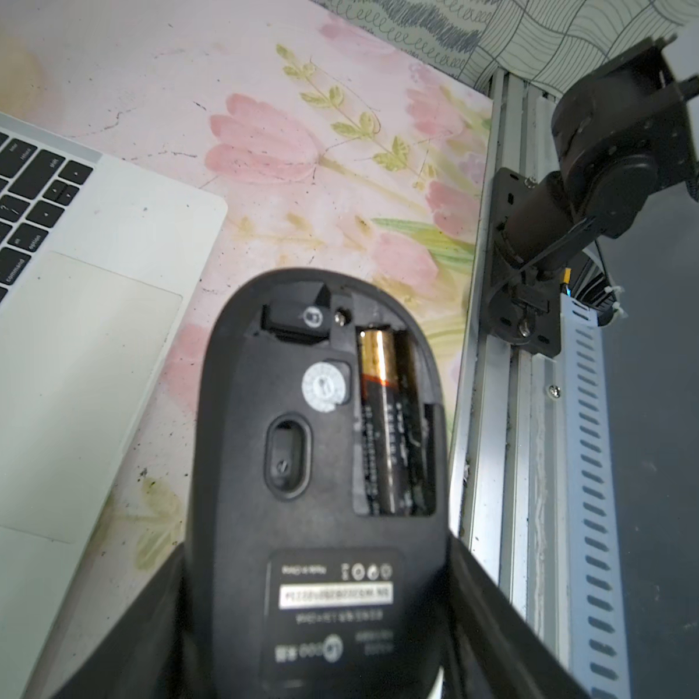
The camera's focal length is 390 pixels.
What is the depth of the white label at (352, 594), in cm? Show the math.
Physical size ≈ 2.3 cm
Edges: (279, 596), (393, 593)
Apparent size = √((393 - 279)² + (596 - 593)²) = 114 px
Depth = focal length · physical size / apparent size = 390 · 2.3 / 114 = 7.9 cm
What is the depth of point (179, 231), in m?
0.27
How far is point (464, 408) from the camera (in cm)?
28.6
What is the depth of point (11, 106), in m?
0.29
